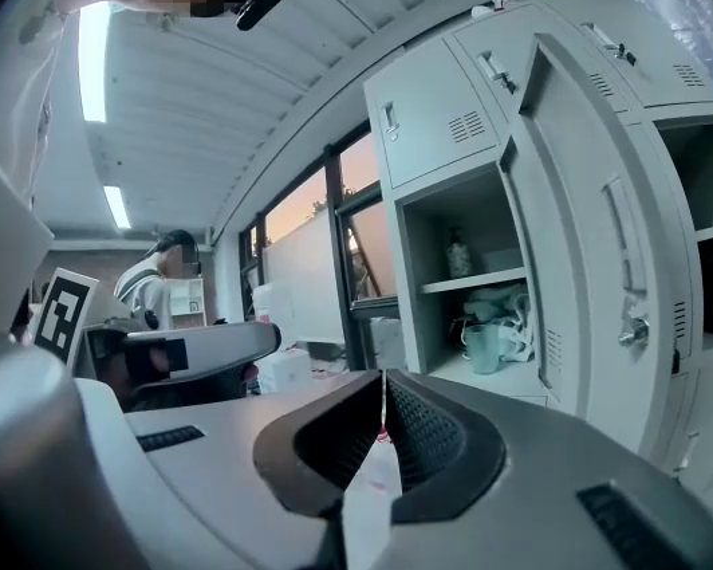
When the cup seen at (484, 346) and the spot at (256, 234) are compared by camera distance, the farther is the spot at (256, 234).
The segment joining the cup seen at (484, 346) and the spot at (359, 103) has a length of 177.4 cm.
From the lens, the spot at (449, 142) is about 34.2 cm away.
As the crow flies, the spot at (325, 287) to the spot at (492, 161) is 159.2 cm.
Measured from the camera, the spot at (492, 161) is 29.0 cm away.
